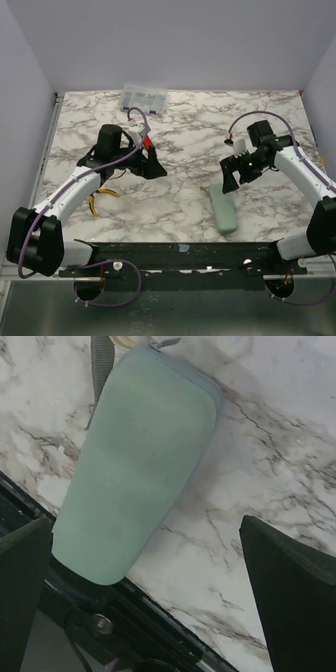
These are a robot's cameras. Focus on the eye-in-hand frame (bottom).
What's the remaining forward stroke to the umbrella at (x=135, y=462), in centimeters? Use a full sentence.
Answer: The umbrella at (x=135, y=462) lies ahead of the gripper tips, along the gripper axis, by 5.3 cm.
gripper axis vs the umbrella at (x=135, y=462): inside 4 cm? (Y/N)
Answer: Y
